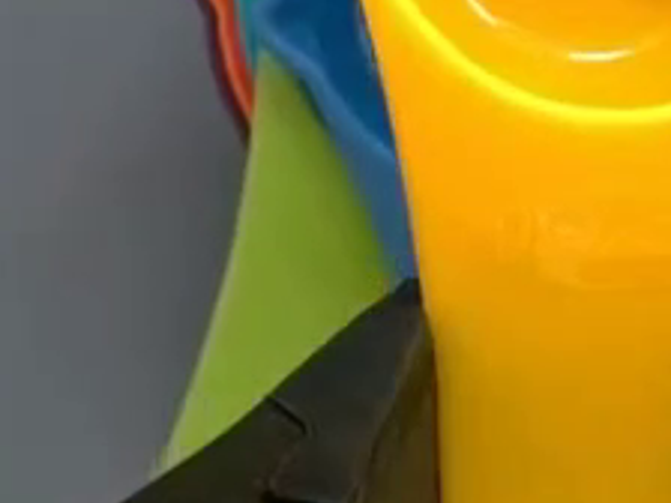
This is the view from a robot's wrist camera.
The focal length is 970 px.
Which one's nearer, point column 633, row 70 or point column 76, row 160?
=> point column 633, row 70
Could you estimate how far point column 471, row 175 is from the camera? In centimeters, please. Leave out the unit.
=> 8.4
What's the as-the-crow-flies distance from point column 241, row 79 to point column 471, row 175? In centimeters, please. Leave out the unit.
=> 7.4
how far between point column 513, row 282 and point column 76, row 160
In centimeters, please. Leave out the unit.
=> 14.1
